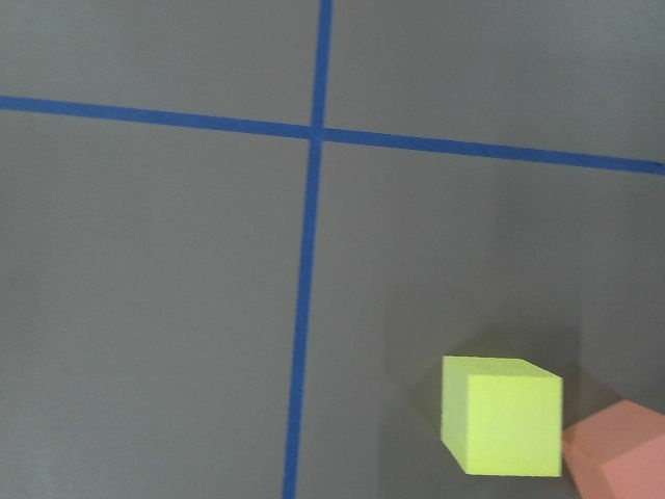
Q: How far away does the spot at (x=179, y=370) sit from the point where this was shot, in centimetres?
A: 36.0
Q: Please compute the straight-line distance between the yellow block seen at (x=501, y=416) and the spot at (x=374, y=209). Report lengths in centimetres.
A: 16.5
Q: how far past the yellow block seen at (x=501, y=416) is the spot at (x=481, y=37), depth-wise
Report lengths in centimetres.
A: 7.2
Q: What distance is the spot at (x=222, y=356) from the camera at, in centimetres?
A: 36.0
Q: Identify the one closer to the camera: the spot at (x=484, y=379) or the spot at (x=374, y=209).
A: spot at (x=484, y=379)
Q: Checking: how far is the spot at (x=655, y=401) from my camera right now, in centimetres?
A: 35.9
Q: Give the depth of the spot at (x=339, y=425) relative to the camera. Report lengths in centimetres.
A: 35.9
